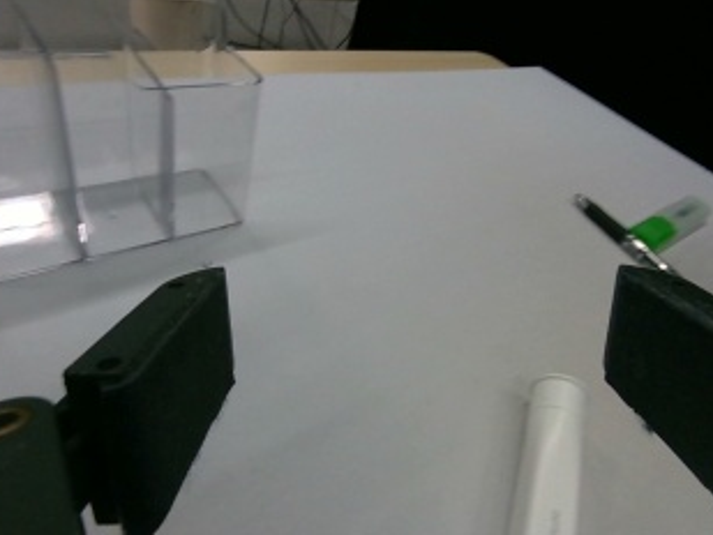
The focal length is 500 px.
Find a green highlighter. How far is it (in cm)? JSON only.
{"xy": [677, 217], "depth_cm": 40.3}
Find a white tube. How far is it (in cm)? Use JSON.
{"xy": [548, 473], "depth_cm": 19.0}
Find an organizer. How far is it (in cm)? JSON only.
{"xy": [77, 93], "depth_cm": 19.0}
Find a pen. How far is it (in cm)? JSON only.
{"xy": [638, 250], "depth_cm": 36.6}
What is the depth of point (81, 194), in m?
0.21
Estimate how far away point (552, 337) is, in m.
0.28
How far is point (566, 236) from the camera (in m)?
0.36
